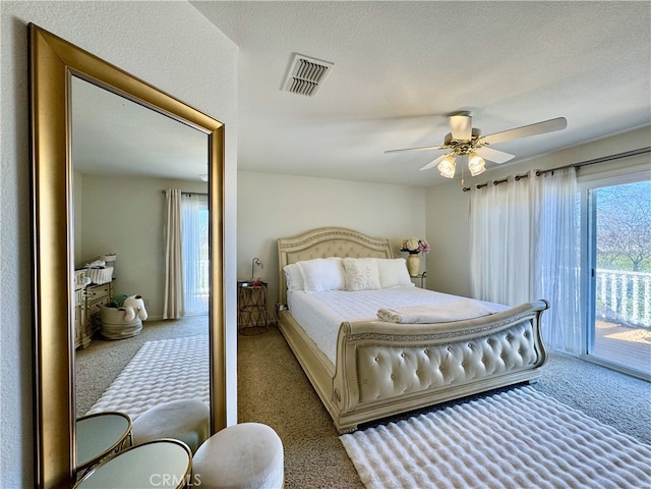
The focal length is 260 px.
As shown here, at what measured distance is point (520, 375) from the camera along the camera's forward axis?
2.18m

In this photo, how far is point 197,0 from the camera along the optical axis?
3.49 ft

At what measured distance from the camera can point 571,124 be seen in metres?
2.28

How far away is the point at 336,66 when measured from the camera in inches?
58.2

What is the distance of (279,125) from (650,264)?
3.66 metres

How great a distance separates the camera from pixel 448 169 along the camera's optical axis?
2264 mm

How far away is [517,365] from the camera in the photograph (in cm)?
214

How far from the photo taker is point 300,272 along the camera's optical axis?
3457 millimetres

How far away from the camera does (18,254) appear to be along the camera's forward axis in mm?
633

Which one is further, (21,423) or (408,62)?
(408,62)

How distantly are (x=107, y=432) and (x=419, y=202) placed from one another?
4.98 m

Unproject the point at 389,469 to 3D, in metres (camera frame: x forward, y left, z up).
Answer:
(1.40, -0.35, -1.23)

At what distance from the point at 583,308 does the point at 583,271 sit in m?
0.39

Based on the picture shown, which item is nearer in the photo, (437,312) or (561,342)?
(437,312)

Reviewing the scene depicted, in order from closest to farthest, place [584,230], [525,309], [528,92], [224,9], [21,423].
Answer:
[21,423]
[224,9]
[528,92]
[525,309]
[584,230]

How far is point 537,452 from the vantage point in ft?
4.95

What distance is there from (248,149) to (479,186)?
10.7ft

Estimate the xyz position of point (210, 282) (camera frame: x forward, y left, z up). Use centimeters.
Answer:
(119, 54, -18)

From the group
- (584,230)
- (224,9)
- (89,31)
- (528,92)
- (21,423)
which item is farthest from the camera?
(584,230)

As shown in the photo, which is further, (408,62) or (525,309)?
(525,309)

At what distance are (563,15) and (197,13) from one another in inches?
64.0

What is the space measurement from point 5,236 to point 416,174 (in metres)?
4.18

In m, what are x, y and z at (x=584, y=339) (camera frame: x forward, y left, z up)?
(2.76, -2.80, -1.03)
